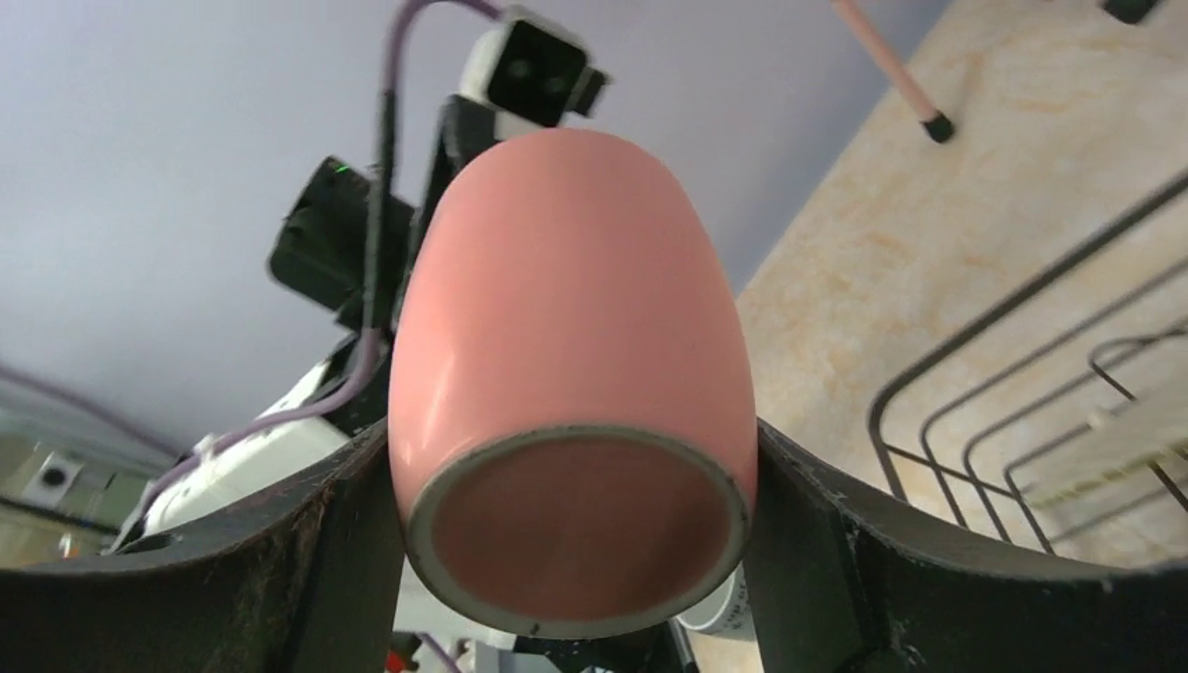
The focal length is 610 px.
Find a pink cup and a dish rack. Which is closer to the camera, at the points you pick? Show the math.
Pink cup: at (561, 323), depth ≈ 9.7 cm
Dish rack: at (981, 407), depth ≈ 39.9 cm
Compare the depths: 9.7 < 39.9
Answer: pink cup
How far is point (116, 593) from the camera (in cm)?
4.9
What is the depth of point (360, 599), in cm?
10.1
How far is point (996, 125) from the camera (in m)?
0.489
